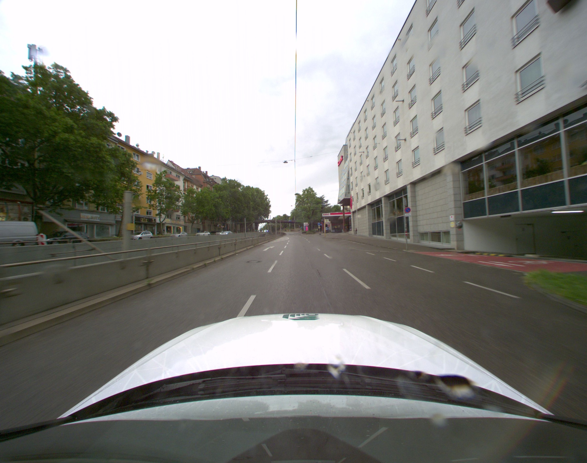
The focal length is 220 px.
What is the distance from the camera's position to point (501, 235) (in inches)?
607

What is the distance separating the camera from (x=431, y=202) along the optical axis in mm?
18887

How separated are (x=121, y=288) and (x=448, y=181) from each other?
1925cm

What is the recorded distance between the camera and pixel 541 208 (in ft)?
34.4

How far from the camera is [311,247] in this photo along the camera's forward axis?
2083 centimetres

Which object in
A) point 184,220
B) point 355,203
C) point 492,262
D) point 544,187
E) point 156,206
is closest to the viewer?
point 492,262

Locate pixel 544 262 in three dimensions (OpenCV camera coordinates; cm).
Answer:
(962, 122, 854)

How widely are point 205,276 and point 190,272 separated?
112 centimetres

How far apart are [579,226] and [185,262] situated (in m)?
25.3

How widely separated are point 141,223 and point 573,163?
189ft

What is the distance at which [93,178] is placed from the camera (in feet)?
87.6

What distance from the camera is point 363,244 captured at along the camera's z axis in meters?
22.3

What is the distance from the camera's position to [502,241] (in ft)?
50.5

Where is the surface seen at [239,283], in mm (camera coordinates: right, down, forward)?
(-1757, 1581, 6614)

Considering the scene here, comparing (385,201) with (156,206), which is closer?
(385,201)

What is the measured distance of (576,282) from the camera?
4.94 metres

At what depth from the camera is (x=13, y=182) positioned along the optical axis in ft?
71.0

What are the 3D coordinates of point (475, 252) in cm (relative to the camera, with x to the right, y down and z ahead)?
(1088, 138, 1346)

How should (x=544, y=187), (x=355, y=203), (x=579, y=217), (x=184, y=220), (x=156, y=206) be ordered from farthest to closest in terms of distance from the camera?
(x=184, y=220) → (x=156, y=206) → (x=355, y=203) → (x=579, y=217) → (x=544, y=187)

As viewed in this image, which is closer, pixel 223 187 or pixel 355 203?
pixel 355 203

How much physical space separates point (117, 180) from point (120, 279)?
3901cm

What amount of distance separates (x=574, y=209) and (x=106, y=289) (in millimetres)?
19033

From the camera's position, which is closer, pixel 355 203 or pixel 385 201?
pixel 385 201
